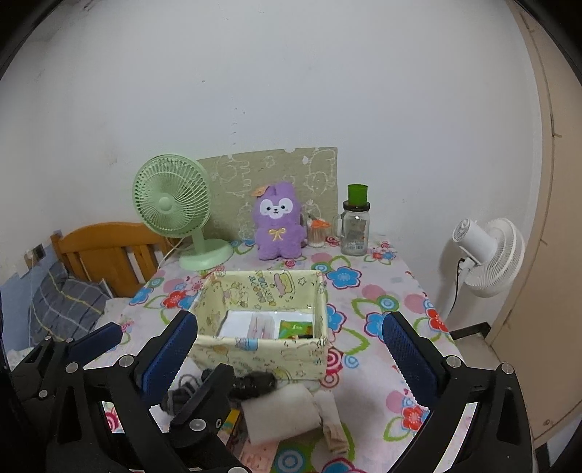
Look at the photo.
Set the gripper width for the purple plush at pixel column 279, row 235: how wide is it (cm)?
Just about 12.4cm.
Which is closest to the camera between the green packet at pixel column 290, row 329 and the yellow cartoon-print fabric box at pixel column 257, row 291?
Closer: the green packet
How far is the purple plush at pixel column 279, row 235 located from the green packet at pixel column 290, row 329 (cm)?
It's about 30.2cm.
